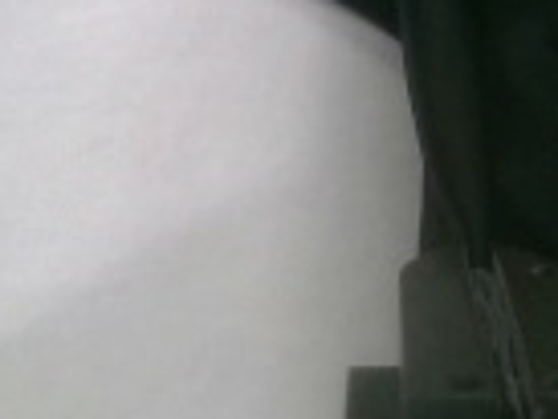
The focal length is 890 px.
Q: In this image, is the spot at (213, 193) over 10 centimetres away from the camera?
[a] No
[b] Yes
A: b
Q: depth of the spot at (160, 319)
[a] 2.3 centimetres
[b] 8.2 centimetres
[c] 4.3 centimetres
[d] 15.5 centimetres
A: d
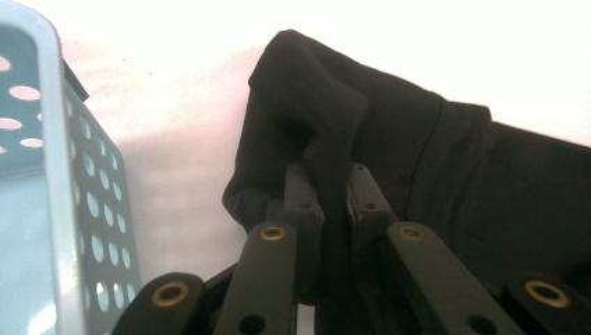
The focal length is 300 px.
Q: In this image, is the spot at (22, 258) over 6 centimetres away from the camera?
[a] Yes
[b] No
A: a
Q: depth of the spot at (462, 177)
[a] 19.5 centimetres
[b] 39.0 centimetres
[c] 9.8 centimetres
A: a
